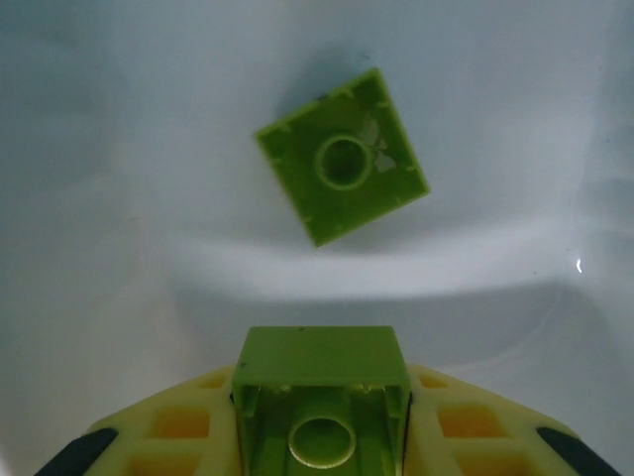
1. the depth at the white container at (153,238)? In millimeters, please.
From the viewpoint of this photo, the white container at (153,238) is 118 millimeters away.
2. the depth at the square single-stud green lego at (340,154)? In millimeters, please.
From the viewpoint of this photo, the square single-stud green lego at (340,154) is 94 millimeters away.
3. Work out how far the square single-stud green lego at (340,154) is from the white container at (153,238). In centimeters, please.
A straight line from the square single-stud green lego at (340,154) to the white container at (153,238) would be 6.4 centimeters long.
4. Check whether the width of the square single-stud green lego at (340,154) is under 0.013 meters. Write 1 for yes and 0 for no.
0
